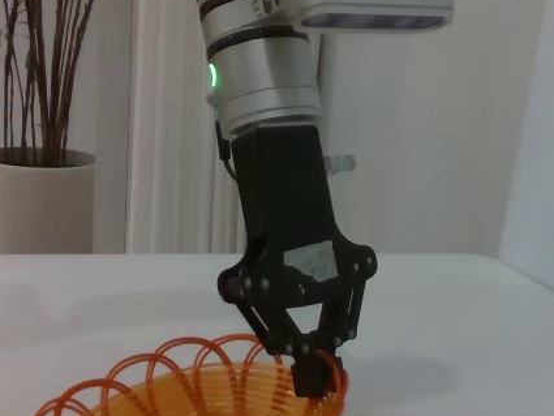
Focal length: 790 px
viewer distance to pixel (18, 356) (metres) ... 0.51
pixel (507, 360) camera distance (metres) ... 0.56
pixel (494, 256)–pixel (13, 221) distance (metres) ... 2.21
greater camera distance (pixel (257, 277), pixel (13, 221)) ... pixel (13, 221)
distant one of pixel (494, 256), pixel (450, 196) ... pixel (450, 196)
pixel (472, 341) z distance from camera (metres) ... 0.60
